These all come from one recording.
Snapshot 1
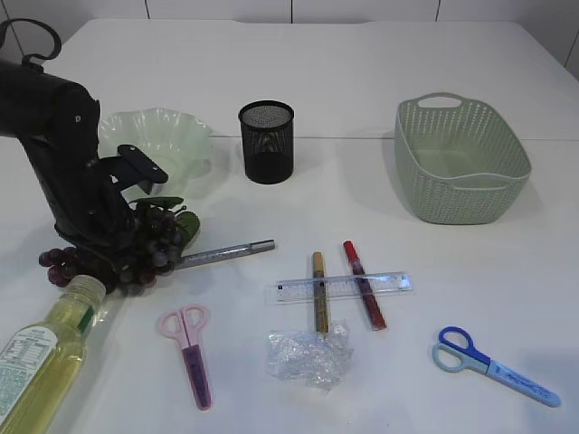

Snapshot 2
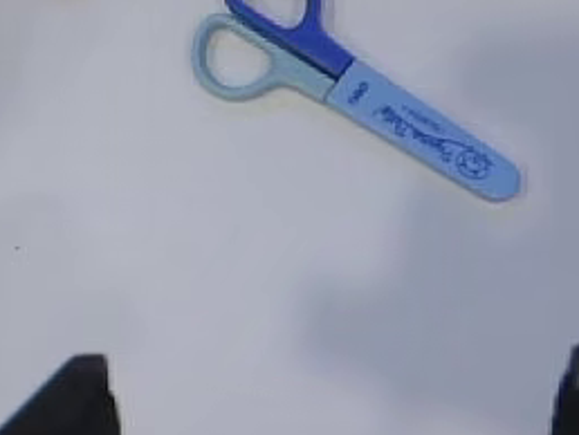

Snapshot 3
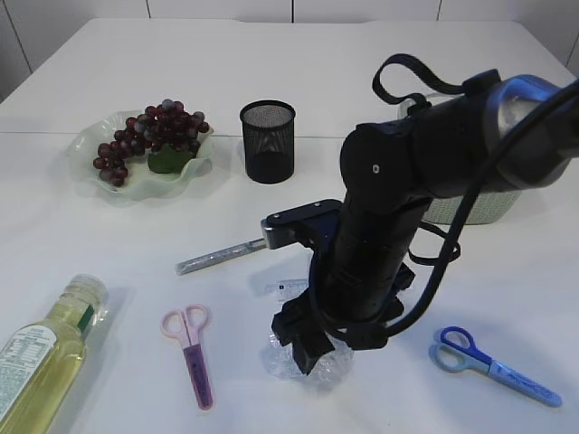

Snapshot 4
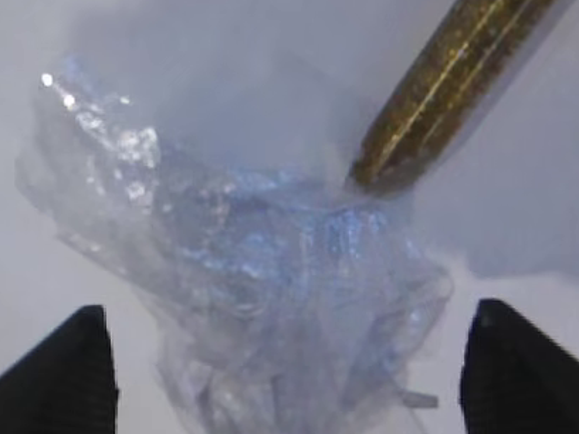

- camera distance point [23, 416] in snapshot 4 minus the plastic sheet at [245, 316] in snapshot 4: -0.08 meters
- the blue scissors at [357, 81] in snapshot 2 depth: 0.36 meters
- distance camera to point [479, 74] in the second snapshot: 0.36 meters
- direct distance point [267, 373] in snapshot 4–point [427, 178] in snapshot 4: 0.06 meters
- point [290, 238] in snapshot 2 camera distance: 0.36 meters
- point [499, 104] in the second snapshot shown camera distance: 0.35 meters
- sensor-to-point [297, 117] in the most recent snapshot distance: 0.14 meters
